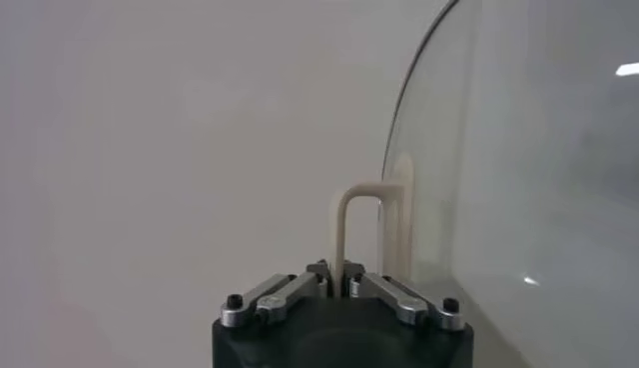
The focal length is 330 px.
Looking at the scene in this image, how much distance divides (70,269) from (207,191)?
0.282 metres

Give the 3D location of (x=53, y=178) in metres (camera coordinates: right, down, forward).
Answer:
(-0.456, -0.012, 0.553)

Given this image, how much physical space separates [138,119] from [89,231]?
0.212 meters

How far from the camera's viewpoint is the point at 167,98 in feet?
1.757

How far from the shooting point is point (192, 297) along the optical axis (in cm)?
56.4

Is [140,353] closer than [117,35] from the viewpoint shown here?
No

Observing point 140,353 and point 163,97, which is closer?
point 163,97

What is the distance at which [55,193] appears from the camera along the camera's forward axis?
555 mm

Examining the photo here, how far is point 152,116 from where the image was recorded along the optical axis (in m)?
0.539

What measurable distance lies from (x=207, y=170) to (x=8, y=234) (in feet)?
1.205

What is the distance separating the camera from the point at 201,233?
0.554 m

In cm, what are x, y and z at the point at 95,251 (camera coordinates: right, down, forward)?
(-39.0, 11.4, 56.2)

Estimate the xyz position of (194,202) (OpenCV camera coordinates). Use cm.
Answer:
(-21.3, 2.9, 54.9)

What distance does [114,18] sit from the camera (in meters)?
0.527

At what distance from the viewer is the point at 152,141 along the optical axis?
1.780 feet

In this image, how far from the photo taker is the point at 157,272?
0.562m

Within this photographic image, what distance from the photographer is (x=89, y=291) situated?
568 millimetres

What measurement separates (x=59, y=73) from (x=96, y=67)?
0.063m

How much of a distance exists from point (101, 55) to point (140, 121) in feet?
0.402

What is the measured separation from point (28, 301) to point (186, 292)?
28.1cm
